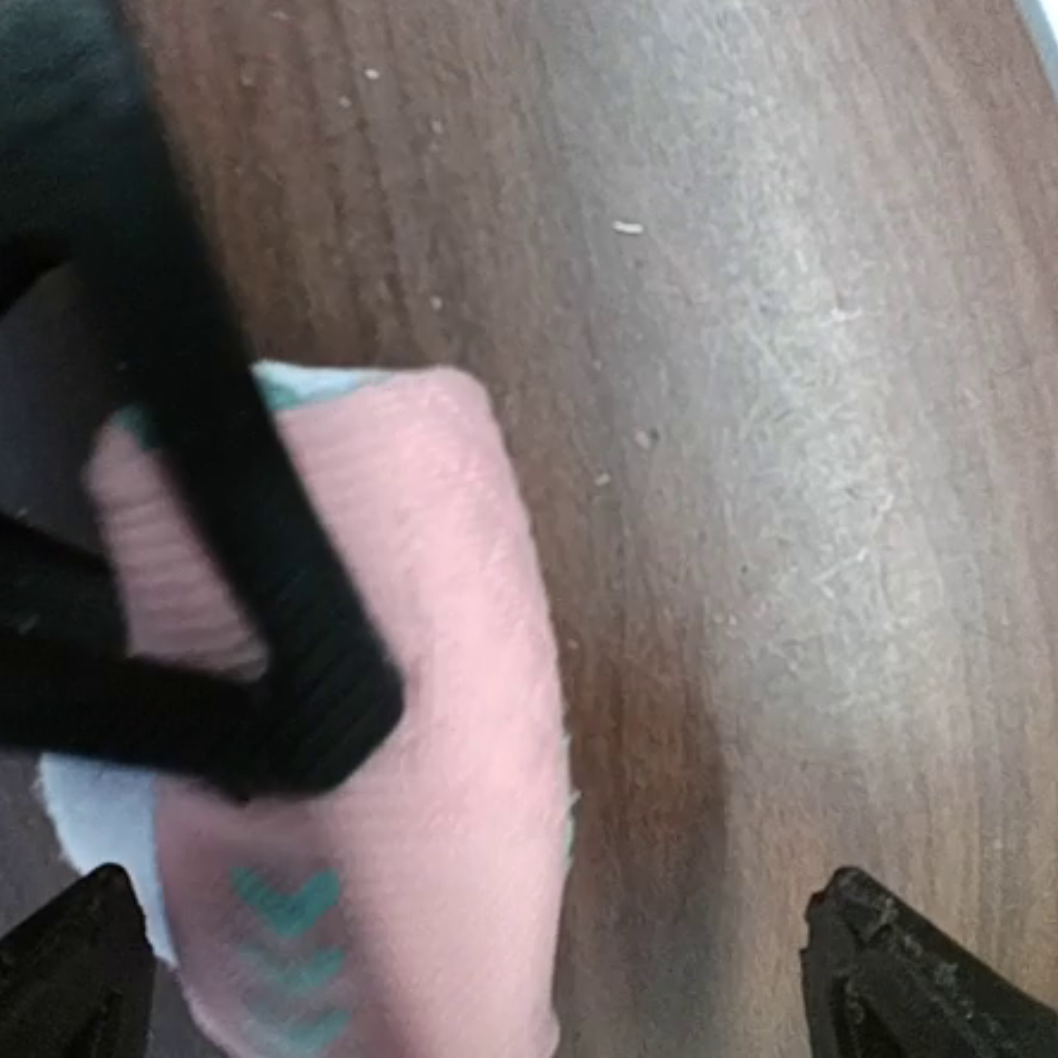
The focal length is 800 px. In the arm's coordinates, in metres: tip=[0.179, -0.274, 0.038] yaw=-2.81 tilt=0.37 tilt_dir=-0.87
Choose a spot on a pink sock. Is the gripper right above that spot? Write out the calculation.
Pink sock: pixel (370, 920)
Going straight down, the gripper lands at: (477, 927)
Error right in the picture ≈ -0.011 m
Error up in the picture ≈ 0.006 m
Picture right, in the arm's axes = (cos(yaw), sin(yaw)) = (cos(-2.81), sin(-2.81)) = (-0.946, -0.326)
Picture up, in the arm's axes = (-sin(yaw), cos(yaw)) = (0.326, -0.946)
Move = error right * picture right + error up * picture up = -0.011 * (-0.946, -0.326) + 0.006 * (0.326, -0.946) = (0.012, -0.002) m
New position = tip + move = (0.179, -0.274) + (0.012, -0.002) = (0.191, -0.276) m
Distance to move = sqrt(0.012^2 + (-0.002)^2) = 0.012 m
Lined up (within 0.02 m)? 0.012 < 0.02, so yes
